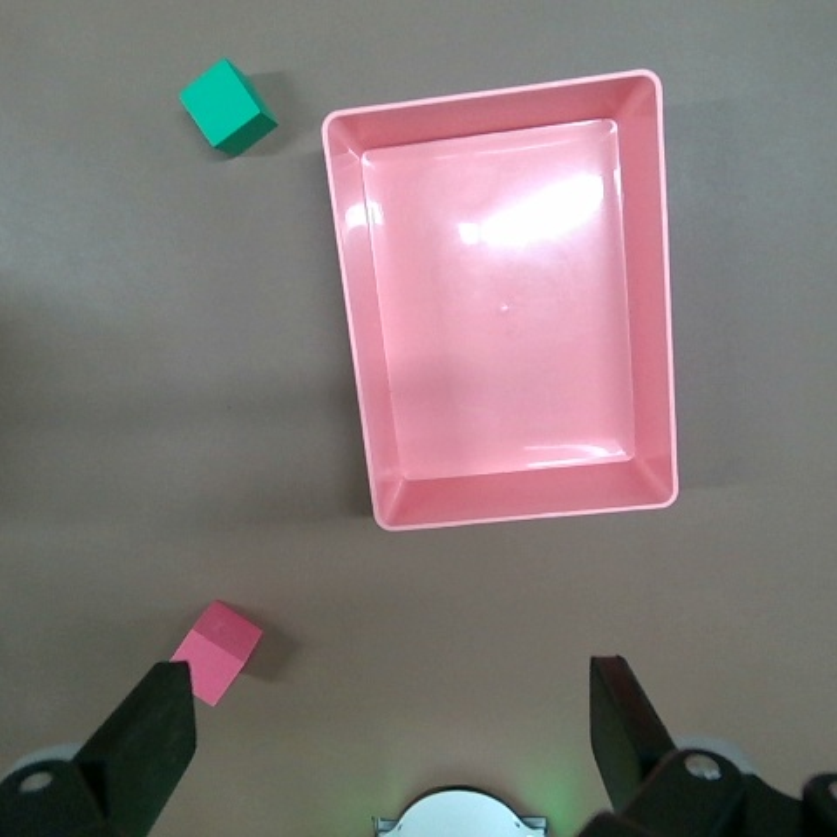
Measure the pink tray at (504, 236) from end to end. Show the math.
Physical size ≈ 31.9 cm
Opposite edges: (489, 93), (536, 517)
Size in the image = √((536 − 489)² + (517 − 93)²) = 427 px
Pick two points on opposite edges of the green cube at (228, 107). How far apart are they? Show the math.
Physical size ≈ 5.4 cm
Opposite edges: (199, 128), (255, 89)
Size in the image = √((255 − 199)² + (128 − 89)²) = 68 px
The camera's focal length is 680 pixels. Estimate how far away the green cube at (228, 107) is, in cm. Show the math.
Distance from the camera = focal length × physical size / size in the image = 680 × 5.4 / 68 = 54.0 cm
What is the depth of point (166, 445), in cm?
64.3
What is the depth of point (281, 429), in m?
0.63
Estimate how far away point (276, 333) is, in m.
0.61
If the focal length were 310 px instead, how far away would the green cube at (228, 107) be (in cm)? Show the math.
Distance from the camera = focal length × physical size / size in the image = 310 × 5.4 / 68 = 24.6 cm
